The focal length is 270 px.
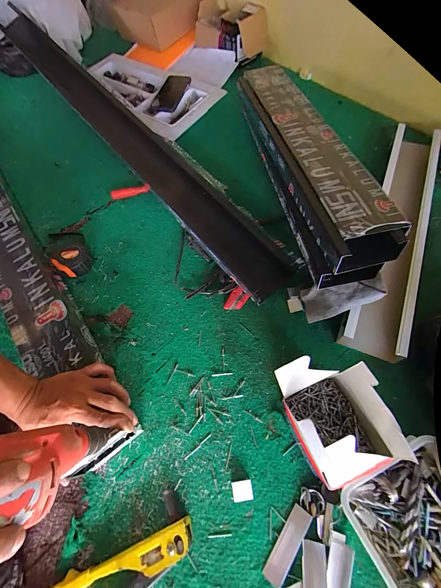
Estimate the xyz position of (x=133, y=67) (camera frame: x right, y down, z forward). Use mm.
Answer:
(-258, -668, 787)

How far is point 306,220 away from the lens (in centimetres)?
48.1

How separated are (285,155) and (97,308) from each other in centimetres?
48.5

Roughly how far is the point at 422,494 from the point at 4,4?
5.373 feet

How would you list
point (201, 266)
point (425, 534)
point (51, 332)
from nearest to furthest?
point (425, 534), point (51, 332), point (201, 266)

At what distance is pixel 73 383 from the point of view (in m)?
0.398

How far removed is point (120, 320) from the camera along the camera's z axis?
54.5 cm

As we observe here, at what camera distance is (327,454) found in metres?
0.316

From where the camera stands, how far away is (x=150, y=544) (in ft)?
1.191

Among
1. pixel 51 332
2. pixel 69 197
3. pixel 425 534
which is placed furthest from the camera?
pixel 69 197

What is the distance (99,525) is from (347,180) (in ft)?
2.228

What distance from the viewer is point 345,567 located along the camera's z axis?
35.3 cm

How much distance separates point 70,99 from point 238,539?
1.055 metres

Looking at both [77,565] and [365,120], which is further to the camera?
[365,120]

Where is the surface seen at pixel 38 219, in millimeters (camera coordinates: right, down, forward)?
(-451, -186, 662)

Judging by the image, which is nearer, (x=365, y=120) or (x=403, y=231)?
(x=403, y=231)

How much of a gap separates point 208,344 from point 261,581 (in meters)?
0.336

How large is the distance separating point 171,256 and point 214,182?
0.202 m

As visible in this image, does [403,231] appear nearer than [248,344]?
Yes

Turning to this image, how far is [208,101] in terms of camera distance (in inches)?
28.03

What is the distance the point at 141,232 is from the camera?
2.073 ft

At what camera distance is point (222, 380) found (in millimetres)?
476

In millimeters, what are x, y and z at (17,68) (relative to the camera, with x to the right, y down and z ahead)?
(-668, -741, 877)
